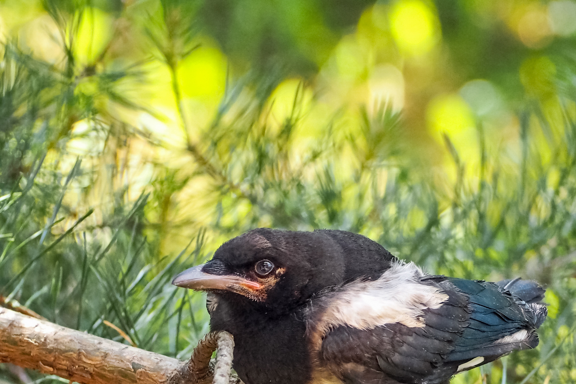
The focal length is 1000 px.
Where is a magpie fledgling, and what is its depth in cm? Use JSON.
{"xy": [353, 322], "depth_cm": 51.3}
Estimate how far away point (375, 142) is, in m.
0.71
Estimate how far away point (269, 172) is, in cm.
68.5
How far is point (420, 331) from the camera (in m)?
0.53
